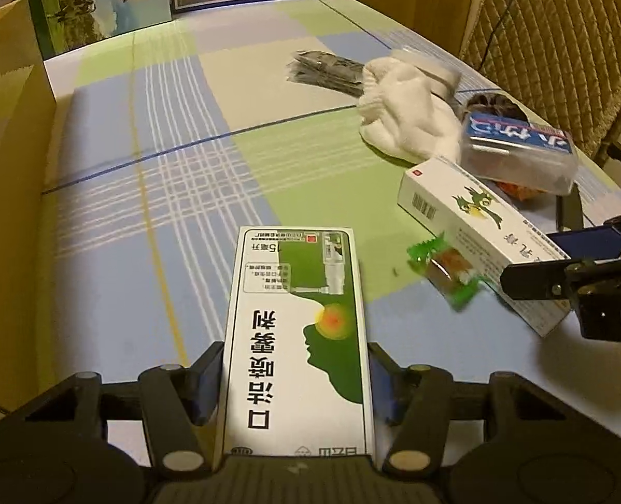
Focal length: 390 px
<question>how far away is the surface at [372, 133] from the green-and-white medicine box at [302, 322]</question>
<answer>17.6 centimetres</answer>
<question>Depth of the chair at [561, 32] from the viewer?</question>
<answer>57.1 centimetres</answer>
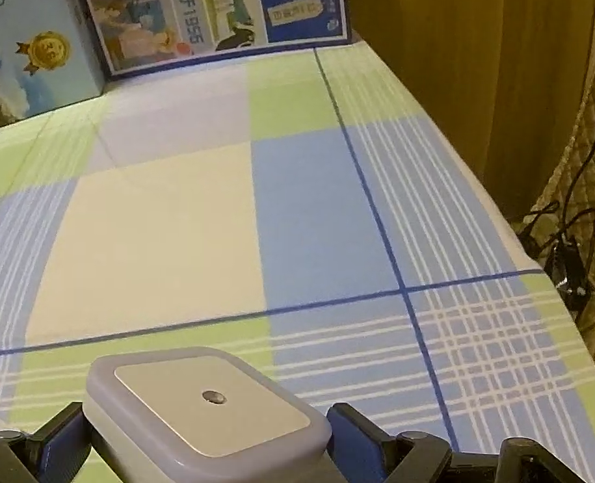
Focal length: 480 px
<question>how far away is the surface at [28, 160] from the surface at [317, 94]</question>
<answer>28.1 centimetres</answer>
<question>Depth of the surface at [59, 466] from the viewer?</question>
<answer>9.3 centimetres</answer>
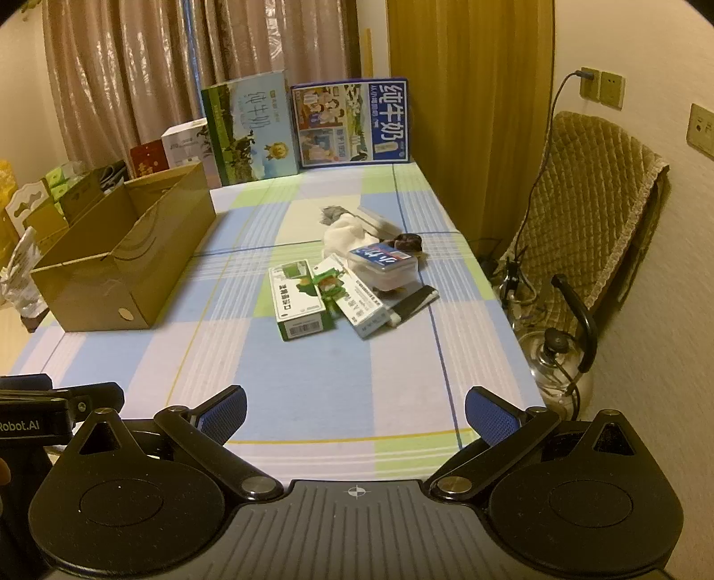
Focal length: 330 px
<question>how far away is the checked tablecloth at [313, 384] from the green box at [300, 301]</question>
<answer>10.0 centimetres</answer>
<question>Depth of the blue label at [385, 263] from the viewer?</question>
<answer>38.5 centimetres</answer>
